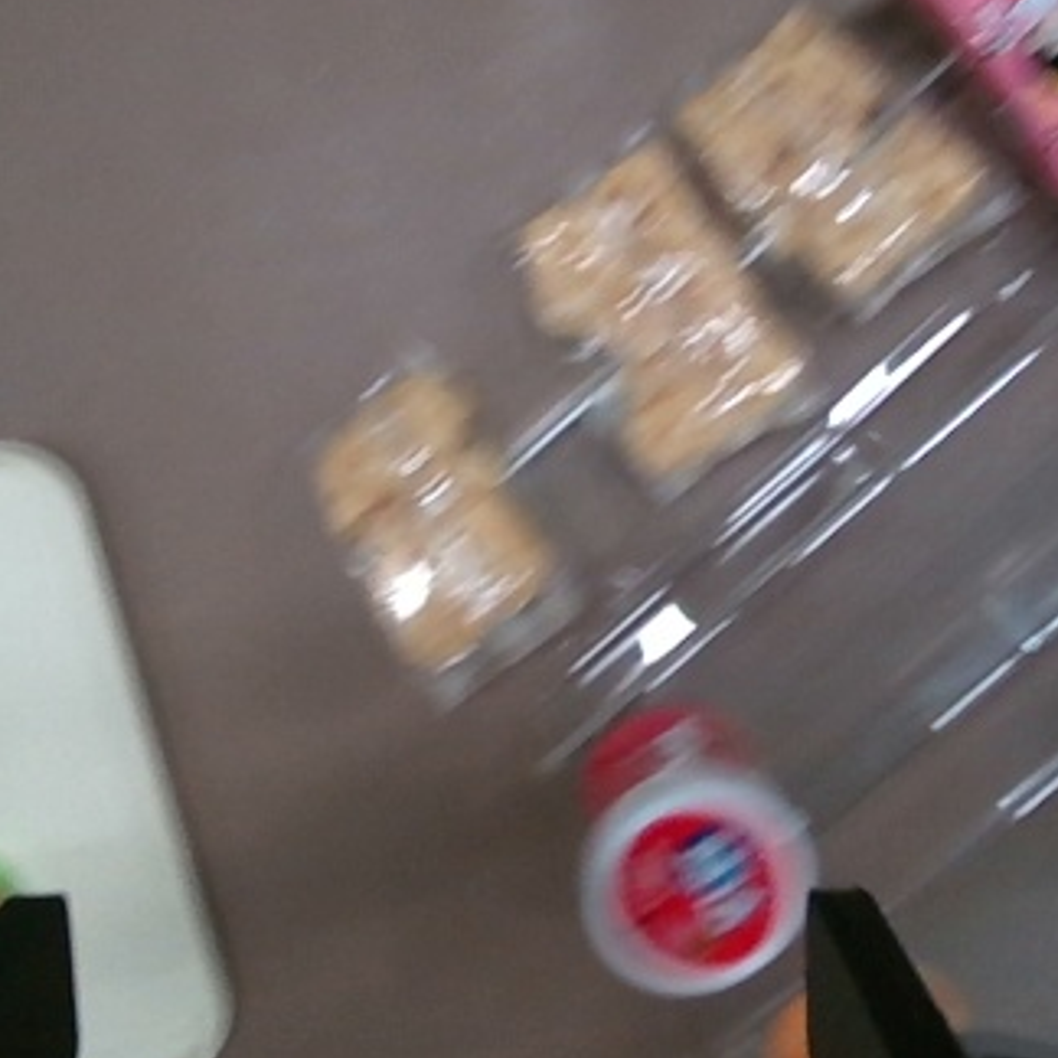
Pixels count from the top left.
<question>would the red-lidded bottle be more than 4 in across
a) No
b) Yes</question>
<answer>a</answer>
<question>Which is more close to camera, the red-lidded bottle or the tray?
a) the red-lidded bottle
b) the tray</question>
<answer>a</answer>
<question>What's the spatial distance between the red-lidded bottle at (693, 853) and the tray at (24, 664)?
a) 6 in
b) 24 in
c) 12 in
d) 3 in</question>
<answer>c</answer>
